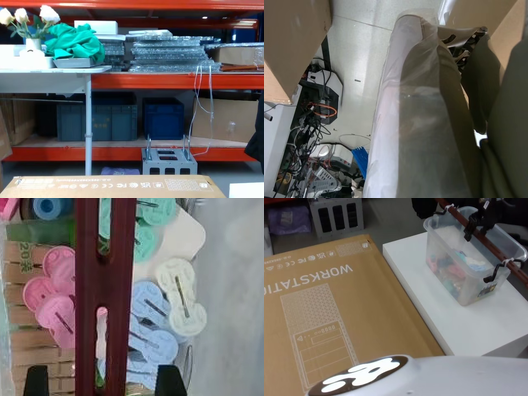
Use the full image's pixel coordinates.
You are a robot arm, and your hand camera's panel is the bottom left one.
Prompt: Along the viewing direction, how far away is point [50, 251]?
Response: 23.8 centimetres

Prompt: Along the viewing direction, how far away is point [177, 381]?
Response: 17.1 centimetres

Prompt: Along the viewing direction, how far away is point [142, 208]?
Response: 22.9 centimetres

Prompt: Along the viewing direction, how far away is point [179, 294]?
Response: 25.0 centimetres

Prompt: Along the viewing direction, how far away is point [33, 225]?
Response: 24.1 centimetres

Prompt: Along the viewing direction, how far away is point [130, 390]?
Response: 29.0 centimetres

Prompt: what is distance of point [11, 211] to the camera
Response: 24.3 centimetres

